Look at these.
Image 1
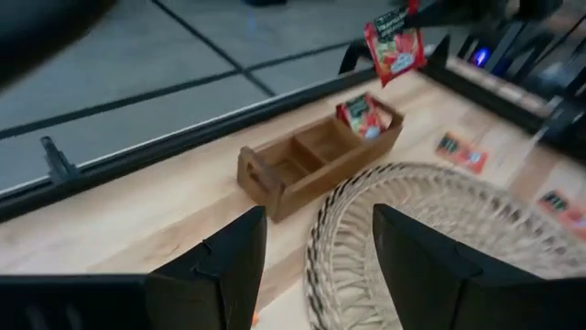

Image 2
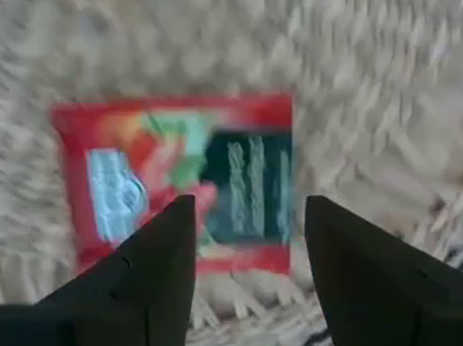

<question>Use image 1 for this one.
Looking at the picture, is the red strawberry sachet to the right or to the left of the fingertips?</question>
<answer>right</answer>
